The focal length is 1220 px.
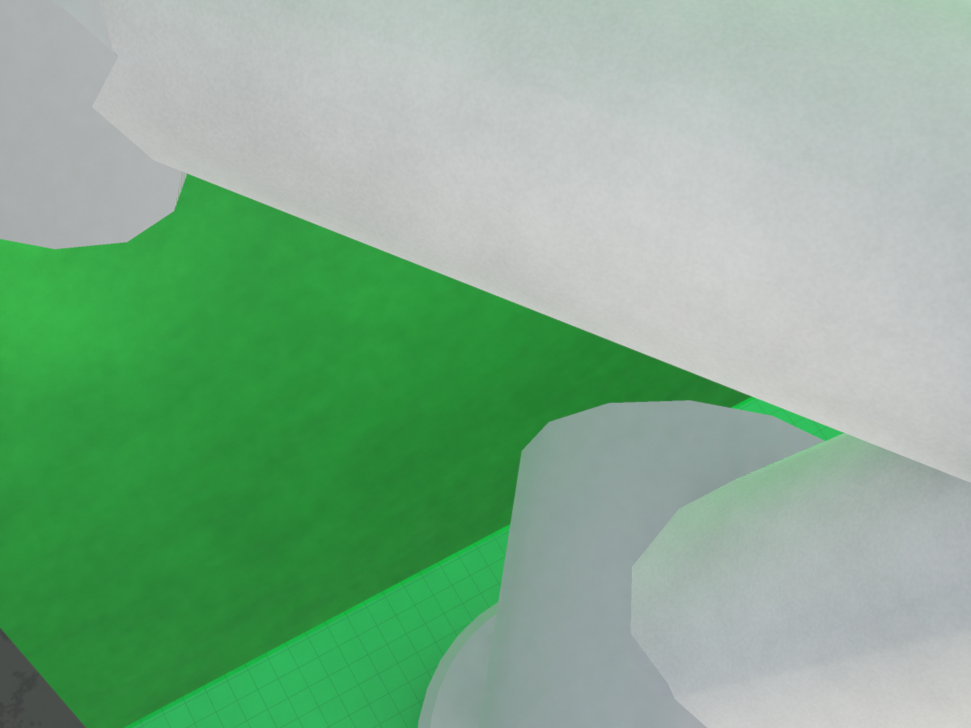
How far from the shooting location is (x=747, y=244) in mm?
176

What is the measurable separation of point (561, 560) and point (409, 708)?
0.18 metres

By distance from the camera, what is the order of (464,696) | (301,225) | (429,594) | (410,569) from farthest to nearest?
(410,569)
(301,225)
(429,594)
(464,696)

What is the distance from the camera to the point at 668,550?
0.27 metres

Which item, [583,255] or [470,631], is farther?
[470,631]

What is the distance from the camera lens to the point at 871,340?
0.17m

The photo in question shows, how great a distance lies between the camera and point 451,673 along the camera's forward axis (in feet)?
1.37

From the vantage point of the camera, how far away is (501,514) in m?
1.18

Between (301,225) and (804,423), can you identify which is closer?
(804,423)

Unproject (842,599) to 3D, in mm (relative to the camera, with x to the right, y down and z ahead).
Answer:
(65, 43, 222)

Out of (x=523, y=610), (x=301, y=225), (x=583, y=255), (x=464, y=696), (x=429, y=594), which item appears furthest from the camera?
(x=301, y=225)

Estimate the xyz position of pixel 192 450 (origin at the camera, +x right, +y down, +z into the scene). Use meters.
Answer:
(-0.175, 0.052, 0.729)

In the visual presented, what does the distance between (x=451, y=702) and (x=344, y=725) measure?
5.0cm

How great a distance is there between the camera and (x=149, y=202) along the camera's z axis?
0.26 m

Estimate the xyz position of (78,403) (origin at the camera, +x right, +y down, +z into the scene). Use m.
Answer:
(-0.208, 0.020, 0.619)

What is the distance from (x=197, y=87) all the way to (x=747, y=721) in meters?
0.17

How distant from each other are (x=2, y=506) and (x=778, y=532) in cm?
53.3

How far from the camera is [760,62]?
17.5 centimetres

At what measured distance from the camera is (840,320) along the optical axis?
0.569 feet

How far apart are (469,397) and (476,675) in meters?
0.48

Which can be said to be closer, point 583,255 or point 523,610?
point 583,255

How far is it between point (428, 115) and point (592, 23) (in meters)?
0.03

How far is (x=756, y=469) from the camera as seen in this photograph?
0.952 ft
